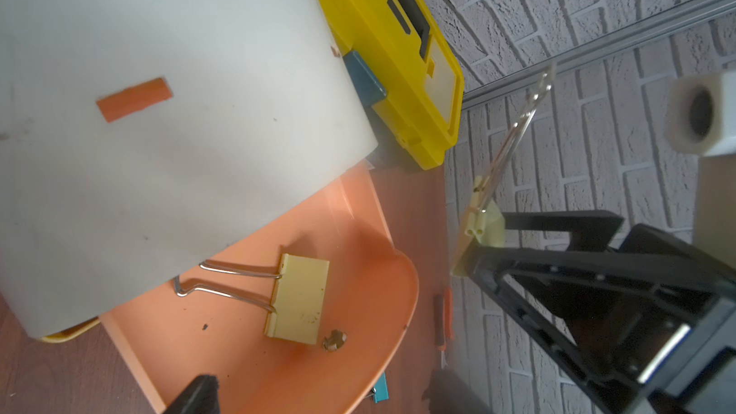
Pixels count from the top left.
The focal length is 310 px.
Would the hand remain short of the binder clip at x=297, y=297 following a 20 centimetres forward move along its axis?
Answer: no
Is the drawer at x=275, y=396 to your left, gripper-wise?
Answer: yes
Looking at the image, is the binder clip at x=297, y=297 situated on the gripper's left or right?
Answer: left
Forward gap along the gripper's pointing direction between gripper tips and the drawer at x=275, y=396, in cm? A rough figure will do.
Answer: 5 centimetres
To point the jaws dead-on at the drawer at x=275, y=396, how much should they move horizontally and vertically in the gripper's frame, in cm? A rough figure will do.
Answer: left by 3 centimetres / down by 8 centimetres
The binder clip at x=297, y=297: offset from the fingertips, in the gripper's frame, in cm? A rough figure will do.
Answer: left by 2 centimetres / down by 5 centimetres / forward by 9 centimetres
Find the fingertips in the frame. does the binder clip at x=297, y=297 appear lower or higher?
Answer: higher
